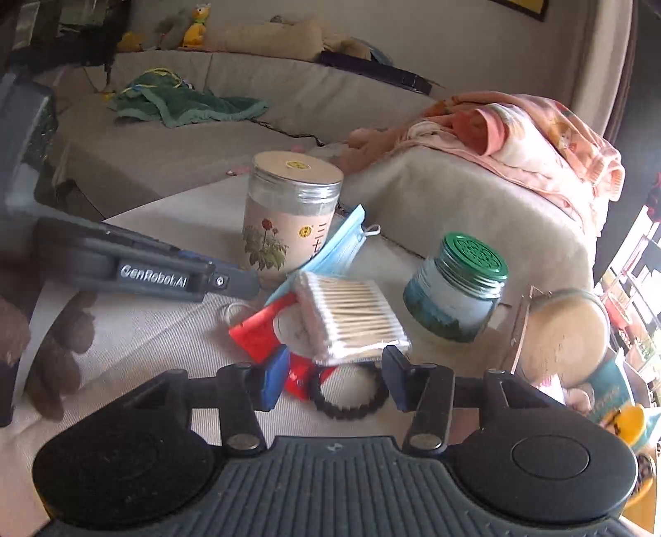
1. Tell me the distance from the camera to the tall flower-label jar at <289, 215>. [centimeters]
21.6 cm
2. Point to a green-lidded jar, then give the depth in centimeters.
<455, 285>, 23.0 cm
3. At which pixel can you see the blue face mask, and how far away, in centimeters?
<339, 248>, 27.8 cm
